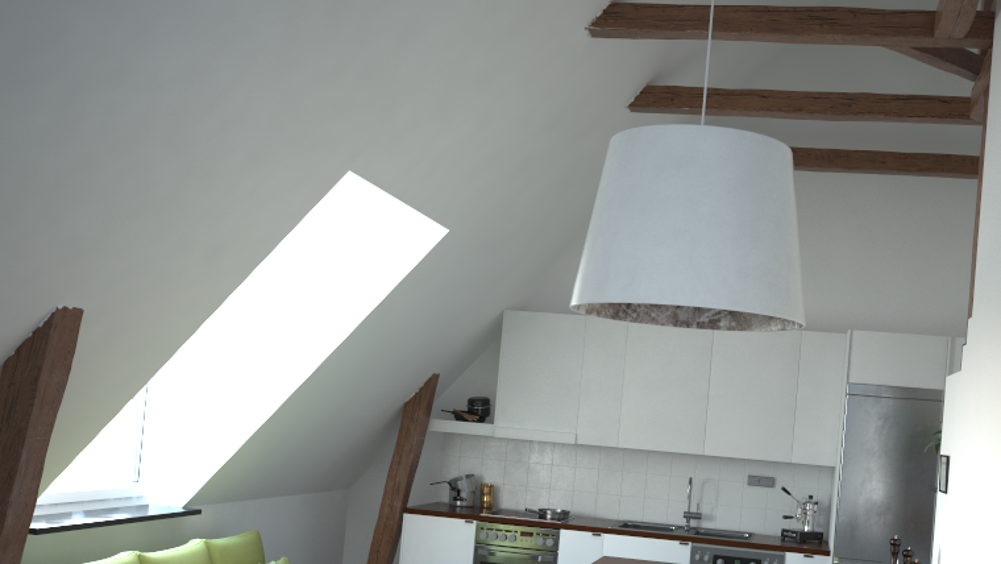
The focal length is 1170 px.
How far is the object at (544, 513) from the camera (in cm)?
832.9
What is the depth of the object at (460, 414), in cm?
861.1
